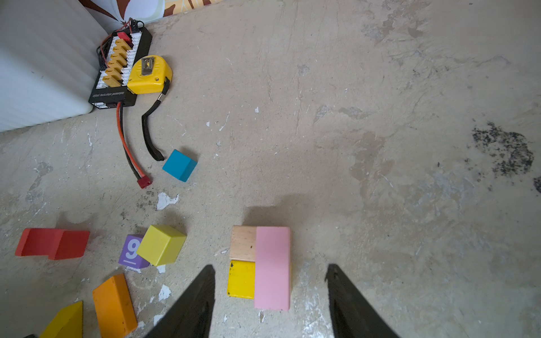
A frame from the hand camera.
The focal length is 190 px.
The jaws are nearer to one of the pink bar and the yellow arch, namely the pink bar.
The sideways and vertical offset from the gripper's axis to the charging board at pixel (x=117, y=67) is 23.9 cm left and 8.6 cm up.
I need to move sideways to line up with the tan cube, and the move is 2.4 cm left.
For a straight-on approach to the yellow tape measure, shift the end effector 17.5 cm left and 7.6 cm up.
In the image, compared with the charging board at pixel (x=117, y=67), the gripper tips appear lower.
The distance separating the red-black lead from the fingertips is 28.5 cm.
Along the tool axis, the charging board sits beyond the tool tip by 27.9 cm.
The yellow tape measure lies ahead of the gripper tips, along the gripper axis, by 25.1 cm.
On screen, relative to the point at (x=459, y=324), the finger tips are higher.
